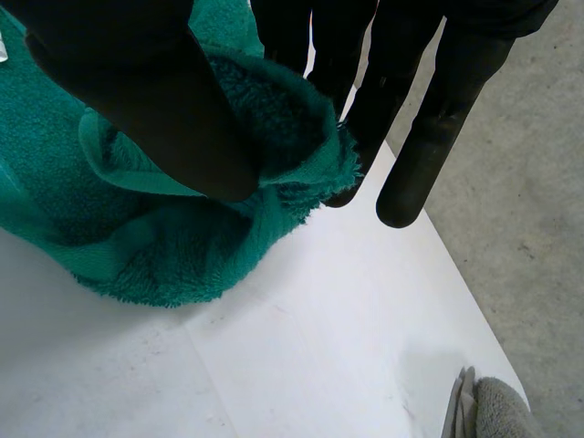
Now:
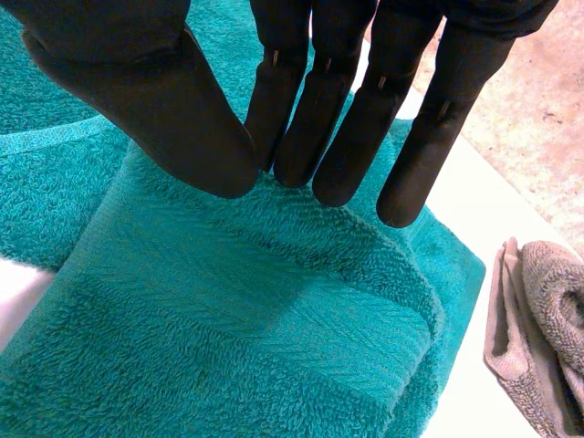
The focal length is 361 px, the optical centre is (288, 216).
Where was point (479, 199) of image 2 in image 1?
[447, 317]
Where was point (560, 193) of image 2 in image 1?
[517, 321]
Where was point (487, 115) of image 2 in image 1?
[470, 229]
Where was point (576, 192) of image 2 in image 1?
[531, 324]
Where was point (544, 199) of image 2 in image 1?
[502, 321]
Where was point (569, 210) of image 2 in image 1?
[522, 338]
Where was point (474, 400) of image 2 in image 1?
out of view
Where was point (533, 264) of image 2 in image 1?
[489, 418]
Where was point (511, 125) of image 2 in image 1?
[489, 245]
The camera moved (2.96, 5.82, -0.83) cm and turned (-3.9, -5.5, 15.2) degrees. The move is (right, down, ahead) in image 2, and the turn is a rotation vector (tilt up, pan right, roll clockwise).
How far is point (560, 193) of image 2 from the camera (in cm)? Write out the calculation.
Match in image 1: (517, 321)
Lens distortion: small
Corrected for the turn = (517, 321) rotated by (3.9, 5.5, -15.2) degrees = (583, 230)
Disparity in y = 230 - 193 = 37 px
Pixels from centre = 230 - 216 = 14 px
Depth = (focal length * move down - pixels from centre * move ahead) / disparity = (361 * 5.82 - 14 * (-0.83)) / 37 = (2101.02 - (-11.62)) / 37 = 2112.64 / 37 = 57.1 cm
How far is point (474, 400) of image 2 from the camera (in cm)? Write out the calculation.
Match in image 1: out of view, so can't triangulate
Depth ~ 22.4 cm
